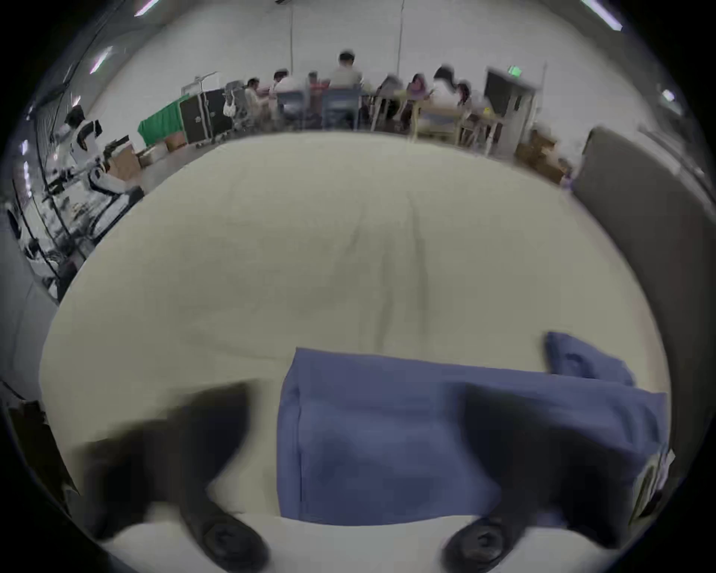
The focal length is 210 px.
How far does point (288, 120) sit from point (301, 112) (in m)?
0.534

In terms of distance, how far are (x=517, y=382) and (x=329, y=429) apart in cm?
14.7

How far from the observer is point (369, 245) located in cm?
28.3

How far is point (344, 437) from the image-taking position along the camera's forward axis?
0.135 meters

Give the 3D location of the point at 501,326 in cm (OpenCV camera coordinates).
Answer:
(16.3, 4.4, 20.5)

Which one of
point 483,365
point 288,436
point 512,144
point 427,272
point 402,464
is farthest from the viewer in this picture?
point 512,144

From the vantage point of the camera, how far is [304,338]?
0.196m

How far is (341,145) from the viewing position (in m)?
0.632

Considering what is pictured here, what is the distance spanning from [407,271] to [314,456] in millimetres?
214

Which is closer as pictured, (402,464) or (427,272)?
(402,464)

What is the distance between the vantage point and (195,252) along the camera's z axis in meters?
0.278

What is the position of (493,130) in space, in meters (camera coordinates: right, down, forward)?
(1.692, -1.968, 1.799)

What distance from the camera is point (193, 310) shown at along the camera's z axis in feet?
0.691

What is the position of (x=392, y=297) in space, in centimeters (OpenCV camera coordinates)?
(3.8, 1.1, 22.8)

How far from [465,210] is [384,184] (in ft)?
0.578

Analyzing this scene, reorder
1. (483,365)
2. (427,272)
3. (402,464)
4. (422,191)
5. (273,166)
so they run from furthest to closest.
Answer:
(273,166)
(422,191)
(427,272)
(483,365)
(402,464)

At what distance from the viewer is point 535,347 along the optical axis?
184 mm

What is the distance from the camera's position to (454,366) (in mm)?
176

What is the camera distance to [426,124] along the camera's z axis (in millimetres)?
1867

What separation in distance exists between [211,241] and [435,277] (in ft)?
1.143

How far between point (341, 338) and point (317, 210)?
235 mm

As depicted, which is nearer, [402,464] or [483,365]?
[402,464]
